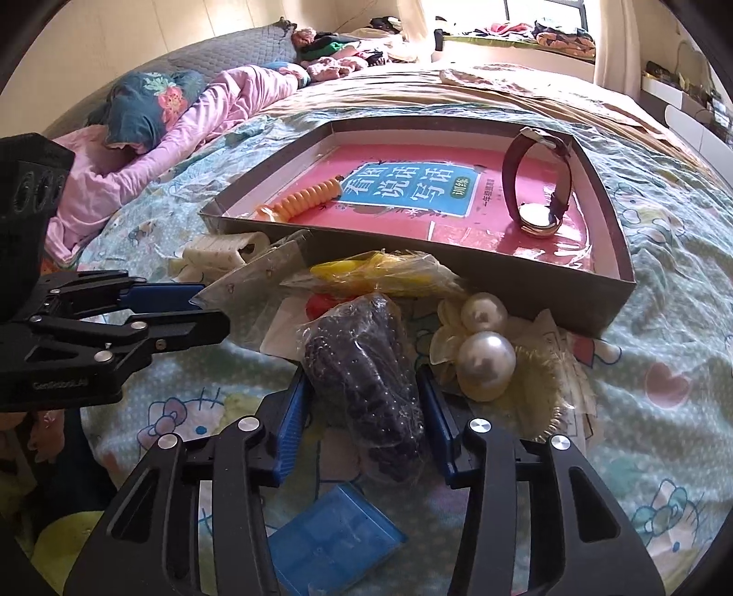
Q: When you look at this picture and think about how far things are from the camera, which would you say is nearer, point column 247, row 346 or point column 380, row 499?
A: point column 380, row 499
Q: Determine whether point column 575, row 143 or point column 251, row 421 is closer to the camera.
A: point column 251, row 421
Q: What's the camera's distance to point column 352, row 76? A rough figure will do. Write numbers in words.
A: one thousand fifty millimetres
